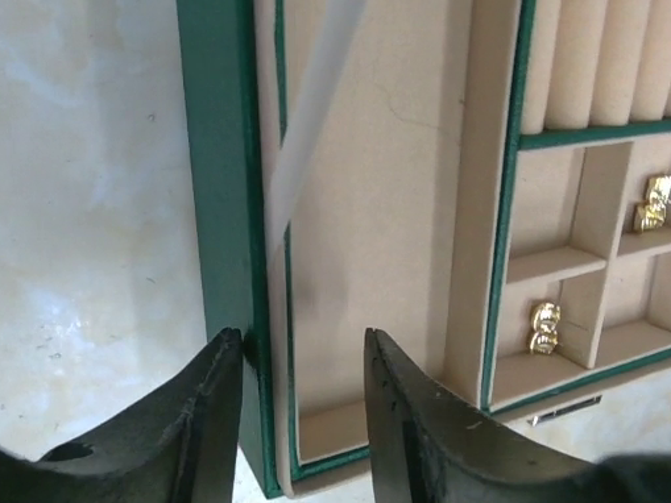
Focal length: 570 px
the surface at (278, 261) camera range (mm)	130
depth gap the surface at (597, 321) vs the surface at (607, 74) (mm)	34
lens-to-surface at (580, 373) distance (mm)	200
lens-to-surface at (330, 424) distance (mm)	169
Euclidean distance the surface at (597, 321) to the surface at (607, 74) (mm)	81
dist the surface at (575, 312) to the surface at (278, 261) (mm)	121
